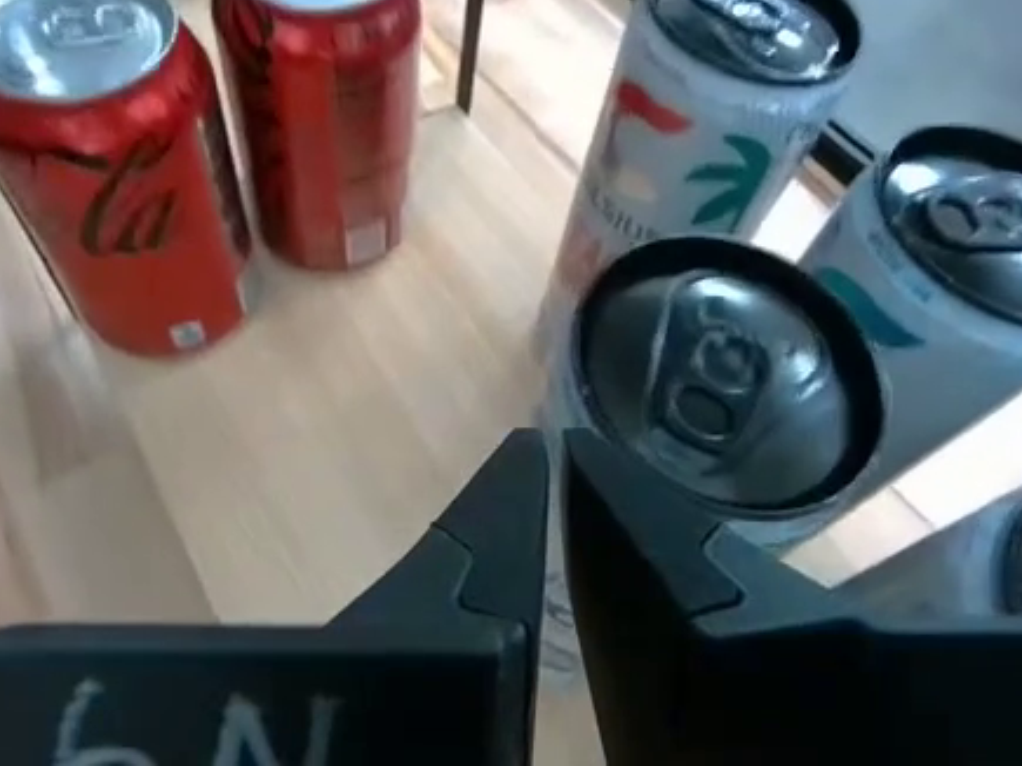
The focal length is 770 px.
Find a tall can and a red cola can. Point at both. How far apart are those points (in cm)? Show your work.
Tall can: at (741, 34), depth ≈ 18.0 cm
Red cola can: at (88, 85), depth ≈ 19.0 cm
Offset across the image ≈ 16.1 cm
Depth offset = 19.0 - 18.0 = 1.0 cm
Total distance = sqrt(offset across the image^2 + depth offset^2) = sqrt(16.1^2 + 1.0^2) = 16.1 cm
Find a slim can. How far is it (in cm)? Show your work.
Location: (715, 370)
Edge pixels: (576, 318), (876, 447)
Size in pixels = sqrt((876 - 576)^2 + (447 - 318)^2) = 327 px
Actual size ≈ 5.4 cm
Depth = focal length * actual size / size in pixels = 770 * 5.4 / 327 = 12.7 cm
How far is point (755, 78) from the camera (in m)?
0.172
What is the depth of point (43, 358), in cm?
33.0
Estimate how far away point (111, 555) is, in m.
0.289
